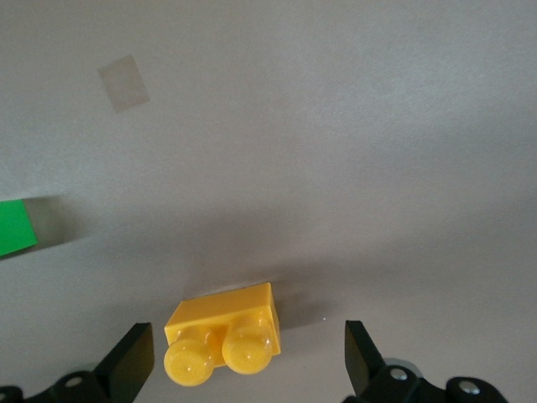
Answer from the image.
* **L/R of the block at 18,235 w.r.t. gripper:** left
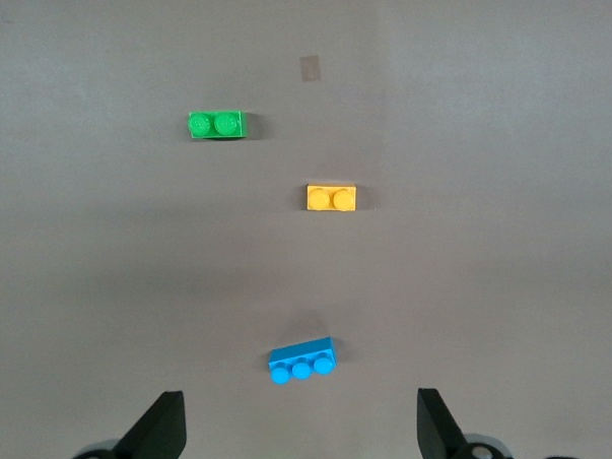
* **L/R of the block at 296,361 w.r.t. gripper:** left
